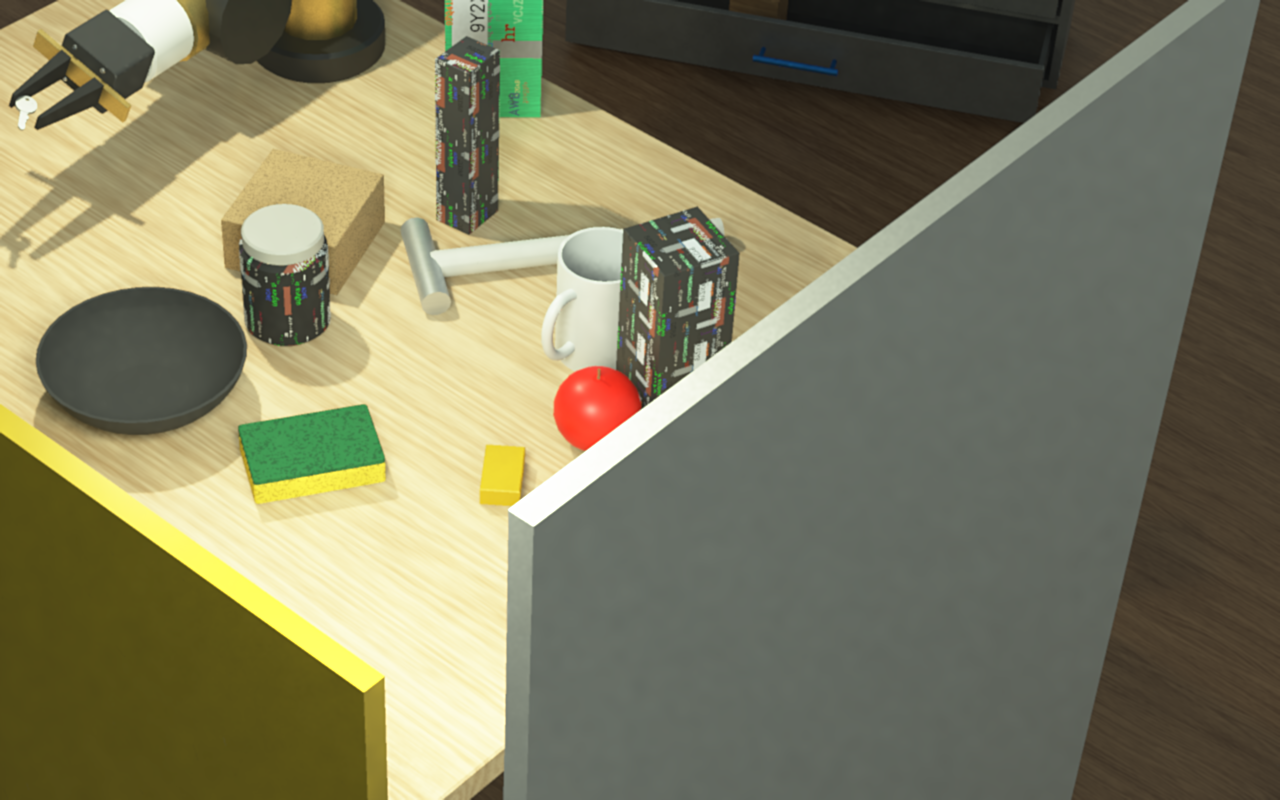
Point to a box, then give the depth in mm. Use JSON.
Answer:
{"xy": [674, 299], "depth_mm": 2173}

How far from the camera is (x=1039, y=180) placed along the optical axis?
6.194 ft

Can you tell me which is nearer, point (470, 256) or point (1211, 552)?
point (470, 256)

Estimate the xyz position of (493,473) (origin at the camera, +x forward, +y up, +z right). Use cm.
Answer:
(220.7, -6.1, -12.2)

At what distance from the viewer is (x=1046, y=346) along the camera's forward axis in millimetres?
2051

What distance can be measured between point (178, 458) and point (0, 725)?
0.27 m

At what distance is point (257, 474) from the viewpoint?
2.18 metres

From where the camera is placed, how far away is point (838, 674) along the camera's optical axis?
6.674ft

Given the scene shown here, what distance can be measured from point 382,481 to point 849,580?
0.45 meters

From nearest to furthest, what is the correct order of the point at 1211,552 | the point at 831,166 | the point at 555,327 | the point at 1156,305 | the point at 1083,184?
the point at 1083,184
the point at 1156,305
the point at 555,327
the point at 1211,552
the point at 831,166

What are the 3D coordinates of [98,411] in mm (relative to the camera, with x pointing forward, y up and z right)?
(2261, -10, -462)

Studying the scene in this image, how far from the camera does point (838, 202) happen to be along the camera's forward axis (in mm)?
3973

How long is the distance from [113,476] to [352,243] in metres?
0.33

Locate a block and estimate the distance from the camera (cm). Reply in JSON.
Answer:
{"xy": [502, 475], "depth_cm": 220.6}

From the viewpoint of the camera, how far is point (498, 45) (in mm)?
2557

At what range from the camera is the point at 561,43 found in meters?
4.25

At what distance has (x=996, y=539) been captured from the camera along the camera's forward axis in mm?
2167

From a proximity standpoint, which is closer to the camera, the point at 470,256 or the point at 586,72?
the point at 470,256

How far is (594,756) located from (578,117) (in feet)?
3.29
